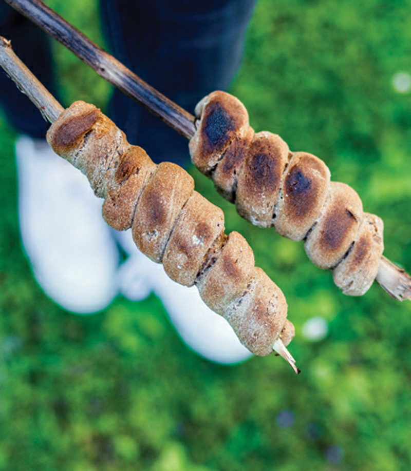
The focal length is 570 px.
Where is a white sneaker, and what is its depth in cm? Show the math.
Pixel: (63, 230)
Edge pixels: (25, 136), (94, 311)
Apparent span = √((94 - 25)² + (311 - 136)²) = 188 px
True span ≈ 19.1 cm
Depth = focal length · true span / apparent span = 570 · 19.1 / 188 = 57.9 cm
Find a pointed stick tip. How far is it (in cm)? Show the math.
Pixel: (285, 354)
Edge pixels: (275, 340), (299, 373)
Apparent span = √((299 - 275)² + (373 - 340)²) = 41 px
True span ≈ 2.1 cm
Depth = focal length · true span / apparent span = 570 · 2.1 / 41 = 29.2 cm
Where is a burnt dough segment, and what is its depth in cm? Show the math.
Pixel: (161, 208)
Edge pixels: (144, 253), (176, 165)
Apparent span = √((176 - 144)² + (253 - 165)²) = 94 px
True span ≈ 4.8 cm
Depth = focal length · true span / apparent span = 570 · 4.8 / 94 = 29.1 cm
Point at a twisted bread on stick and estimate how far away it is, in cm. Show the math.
Pixel: (174, 227)
Edge pixels: (63, 112), (297, 370)
Apparent span = √((297 - 63)² + (370 - 112)²) = 348 px
True span ≈ 17.9 cm
Depth = focal length · true span / apparent span = 570 · 17.9 / 348 = 29.3 cm
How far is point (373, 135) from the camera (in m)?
0.631
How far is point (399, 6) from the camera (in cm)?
68.1
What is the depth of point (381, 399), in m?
0.563
